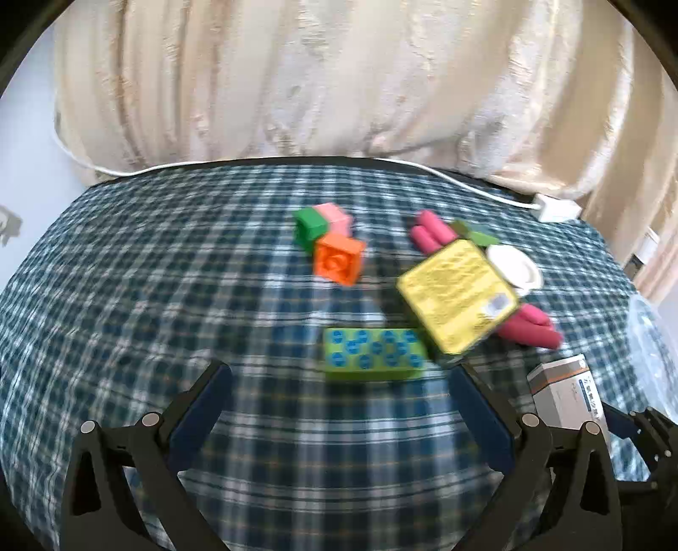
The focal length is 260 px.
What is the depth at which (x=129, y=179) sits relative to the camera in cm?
35.2

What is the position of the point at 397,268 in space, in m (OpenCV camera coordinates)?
(0.050, -0.017, 0.227)

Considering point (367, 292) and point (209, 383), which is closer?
point (209, 383)

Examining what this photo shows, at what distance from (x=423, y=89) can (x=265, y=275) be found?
366 mm

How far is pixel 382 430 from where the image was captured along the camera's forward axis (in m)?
0.13

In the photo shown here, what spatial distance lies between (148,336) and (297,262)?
140mm

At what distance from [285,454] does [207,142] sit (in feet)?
1.56

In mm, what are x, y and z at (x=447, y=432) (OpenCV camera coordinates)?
(64, 87, 130)

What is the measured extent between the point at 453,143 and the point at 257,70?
0.33 metres

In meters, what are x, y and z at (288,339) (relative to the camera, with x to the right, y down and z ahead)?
(-0.034, 0.034, 0.167)

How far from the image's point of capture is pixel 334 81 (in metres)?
0.31

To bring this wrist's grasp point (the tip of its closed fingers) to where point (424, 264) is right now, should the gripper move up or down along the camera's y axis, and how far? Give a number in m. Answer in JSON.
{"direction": "up", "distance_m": 0.049}

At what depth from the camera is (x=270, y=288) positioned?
20.0 centimetres

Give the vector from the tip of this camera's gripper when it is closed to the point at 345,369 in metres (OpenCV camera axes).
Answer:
(0.003, 0.011, 0.012)

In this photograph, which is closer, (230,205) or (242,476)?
(242,476)

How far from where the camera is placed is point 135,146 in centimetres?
31.8

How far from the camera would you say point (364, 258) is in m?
0.23

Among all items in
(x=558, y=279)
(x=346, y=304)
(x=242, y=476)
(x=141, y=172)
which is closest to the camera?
(x=242, y=476)

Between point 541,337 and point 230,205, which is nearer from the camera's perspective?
point 541,337

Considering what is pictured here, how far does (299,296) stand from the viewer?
0.20 meters

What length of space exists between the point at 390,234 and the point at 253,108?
0.991ft

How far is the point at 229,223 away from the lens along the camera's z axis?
0.846 feet

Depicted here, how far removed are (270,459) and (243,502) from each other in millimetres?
31

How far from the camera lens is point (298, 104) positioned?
1.093 feet

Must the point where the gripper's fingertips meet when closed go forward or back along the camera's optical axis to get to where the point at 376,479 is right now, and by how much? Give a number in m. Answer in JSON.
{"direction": "back", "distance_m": 0.021}

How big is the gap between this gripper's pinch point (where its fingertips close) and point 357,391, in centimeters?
3.3

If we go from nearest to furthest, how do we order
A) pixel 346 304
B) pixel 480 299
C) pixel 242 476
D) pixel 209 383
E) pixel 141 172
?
pixel 209 383
pixel 242 476
pixel 480 299
pixel 346 304
pixel 141 172
